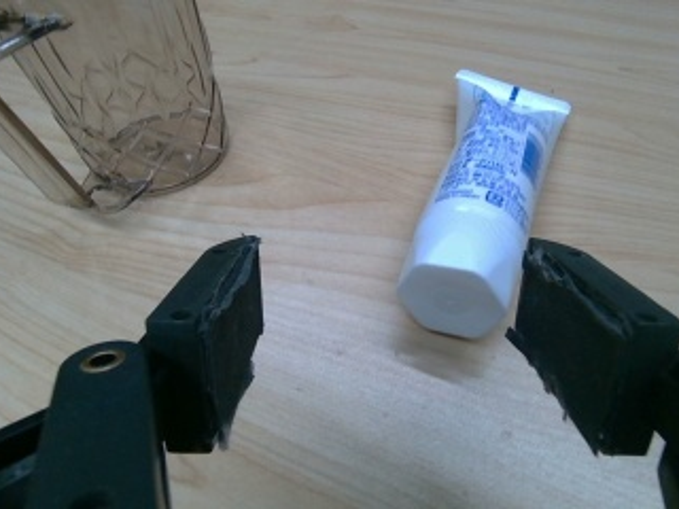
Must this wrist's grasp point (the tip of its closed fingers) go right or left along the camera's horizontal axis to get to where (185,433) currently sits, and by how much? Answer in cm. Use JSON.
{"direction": "left", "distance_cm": 3.6}

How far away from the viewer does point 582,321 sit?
0.238 feet

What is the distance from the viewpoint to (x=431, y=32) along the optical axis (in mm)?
313

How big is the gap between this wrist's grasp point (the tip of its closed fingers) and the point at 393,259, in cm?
7.9

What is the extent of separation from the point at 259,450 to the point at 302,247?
0.08m

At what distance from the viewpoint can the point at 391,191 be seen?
0.708ft

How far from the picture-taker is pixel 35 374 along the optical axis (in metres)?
0.17

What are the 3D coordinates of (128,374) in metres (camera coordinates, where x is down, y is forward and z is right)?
(0.016, 0.061, -0.028)

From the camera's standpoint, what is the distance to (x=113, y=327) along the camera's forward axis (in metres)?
0.18

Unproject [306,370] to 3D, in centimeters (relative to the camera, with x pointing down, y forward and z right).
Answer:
(4.1, 16.3, -1.1)

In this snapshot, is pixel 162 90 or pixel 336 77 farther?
pixel 336 77

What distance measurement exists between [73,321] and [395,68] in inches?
8.83

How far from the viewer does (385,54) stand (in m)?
0.30

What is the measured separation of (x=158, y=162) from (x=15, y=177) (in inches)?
3.57

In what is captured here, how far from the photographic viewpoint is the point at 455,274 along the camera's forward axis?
139 millimetres

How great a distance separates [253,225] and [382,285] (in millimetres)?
66

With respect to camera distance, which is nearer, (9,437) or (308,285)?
(9,437)

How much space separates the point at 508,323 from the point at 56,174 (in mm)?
177

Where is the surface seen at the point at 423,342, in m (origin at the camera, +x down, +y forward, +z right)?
(0.032, 0.166, 0.030)

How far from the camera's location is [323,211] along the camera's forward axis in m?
0.21

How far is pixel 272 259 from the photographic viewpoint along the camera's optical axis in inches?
7.67

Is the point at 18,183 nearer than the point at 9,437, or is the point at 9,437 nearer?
the point at 9,437

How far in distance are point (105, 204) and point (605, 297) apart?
21.3 cm

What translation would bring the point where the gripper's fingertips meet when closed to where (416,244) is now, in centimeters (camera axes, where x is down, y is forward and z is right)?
(-1.0, 4.0, 1.3)

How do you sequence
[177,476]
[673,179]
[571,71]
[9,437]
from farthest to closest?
[571,71] → [673,179] → [177,476] → [9,437]

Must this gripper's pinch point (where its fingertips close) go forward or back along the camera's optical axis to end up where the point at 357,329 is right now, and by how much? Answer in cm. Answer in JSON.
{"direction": "forward", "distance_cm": 5.9}

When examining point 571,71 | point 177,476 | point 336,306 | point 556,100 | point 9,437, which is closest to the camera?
point 9,437
